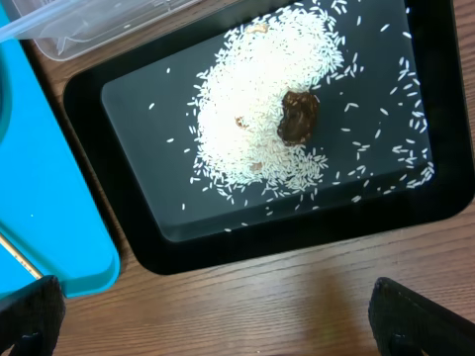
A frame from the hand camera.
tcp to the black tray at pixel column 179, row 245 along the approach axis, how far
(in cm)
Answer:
19.2 centimetres or so.
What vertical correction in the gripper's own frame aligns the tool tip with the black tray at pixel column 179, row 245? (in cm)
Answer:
You'd move 12.5 centimetres down.
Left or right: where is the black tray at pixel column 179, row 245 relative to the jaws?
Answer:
The black tray at pixel column 179, row 245? left.
